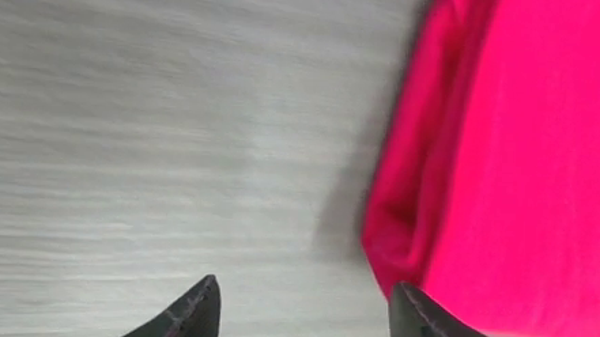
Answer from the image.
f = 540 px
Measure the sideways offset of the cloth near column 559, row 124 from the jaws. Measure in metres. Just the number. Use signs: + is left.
-0.136

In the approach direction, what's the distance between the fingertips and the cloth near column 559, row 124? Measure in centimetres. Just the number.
14.6

